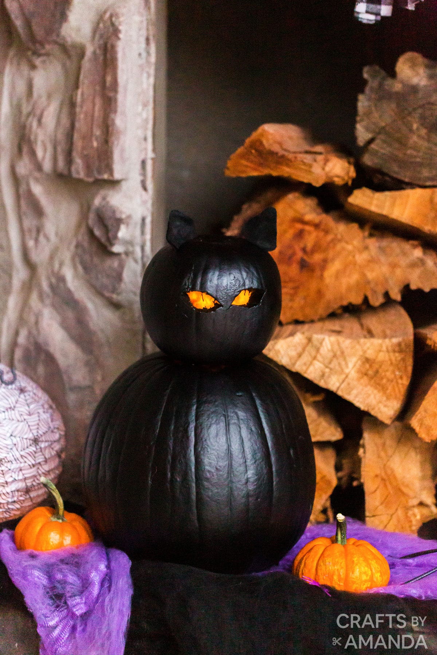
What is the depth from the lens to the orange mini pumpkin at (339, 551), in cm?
150.3
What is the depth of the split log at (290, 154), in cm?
168.5
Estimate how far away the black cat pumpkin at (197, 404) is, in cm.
153.3
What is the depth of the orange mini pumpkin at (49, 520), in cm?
156.3
